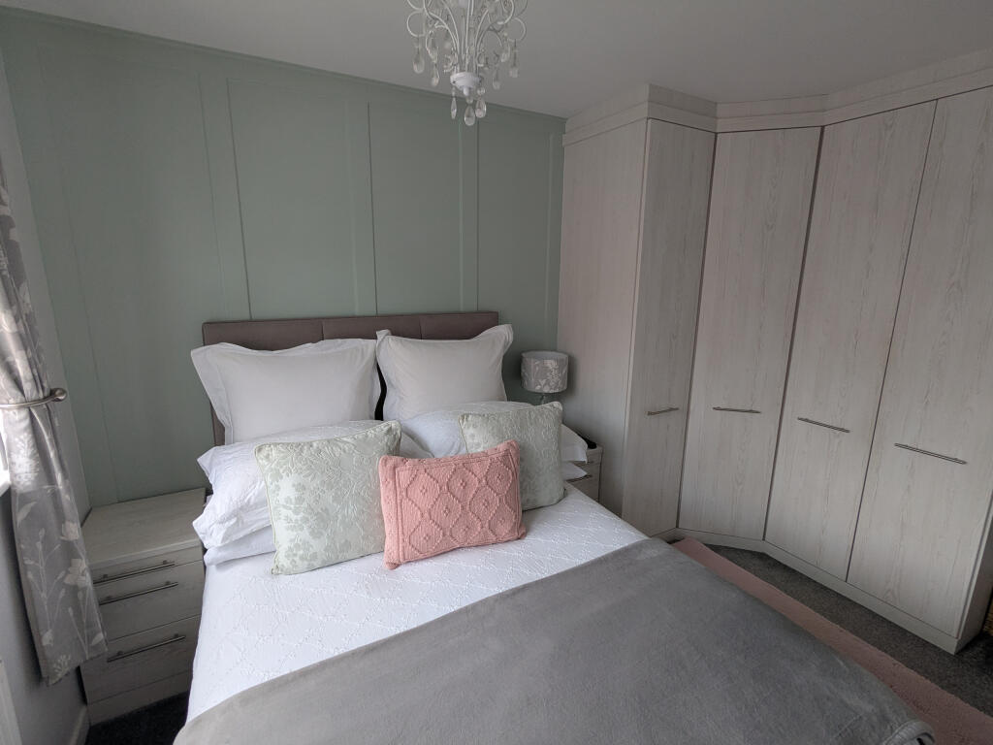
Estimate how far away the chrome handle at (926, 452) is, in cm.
193.5
